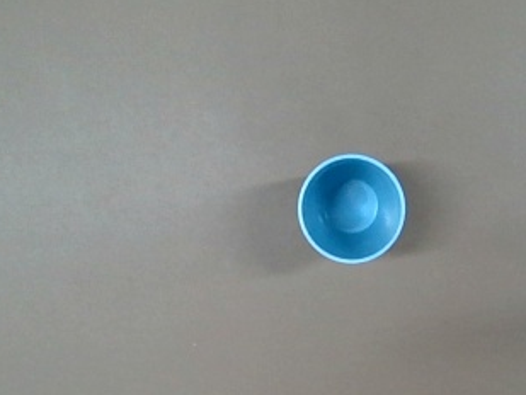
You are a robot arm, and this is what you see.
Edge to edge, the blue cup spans 0.088 meters.
